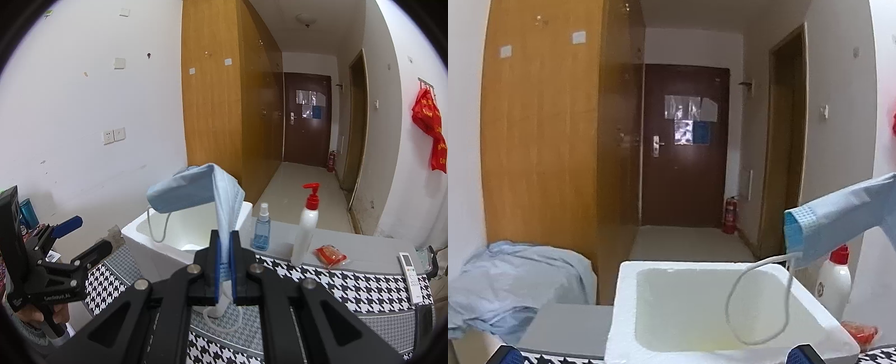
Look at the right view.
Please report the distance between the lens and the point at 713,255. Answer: around 296.8 cm
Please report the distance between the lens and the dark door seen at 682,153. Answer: around 391.1 cm
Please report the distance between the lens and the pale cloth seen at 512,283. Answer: around 105.6 cm
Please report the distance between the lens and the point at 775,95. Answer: around 273.4 cm
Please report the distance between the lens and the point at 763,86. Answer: around 302.0 cm
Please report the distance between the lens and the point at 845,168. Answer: around 153.5 cm
